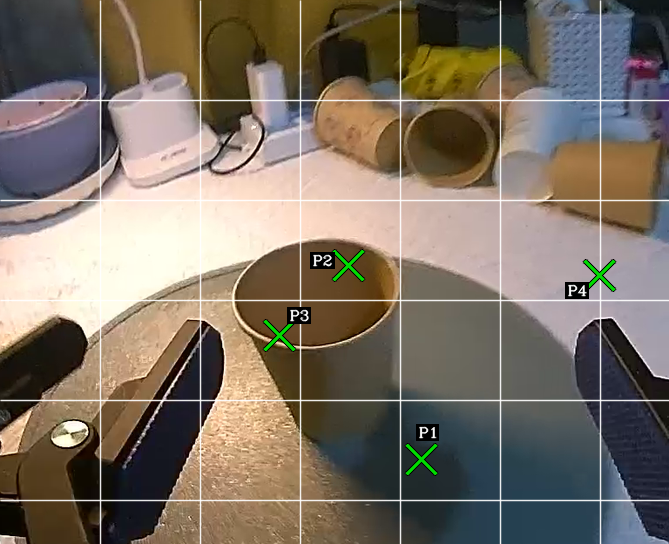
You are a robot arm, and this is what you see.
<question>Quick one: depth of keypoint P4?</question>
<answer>32.7 cm</answer>
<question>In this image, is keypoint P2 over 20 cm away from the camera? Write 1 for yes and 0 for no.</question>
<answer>1</answer>
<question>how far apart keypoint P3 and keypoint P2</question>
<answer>4.8 cm</answer>
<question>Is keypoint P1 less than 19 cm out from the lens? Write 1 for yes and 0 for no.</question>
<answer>0</answer>
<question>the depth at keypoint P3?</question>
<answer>25.8 cm</answer>
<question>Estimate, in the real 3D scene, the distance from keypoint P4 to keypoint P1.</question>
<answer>18.0 cm</answer>
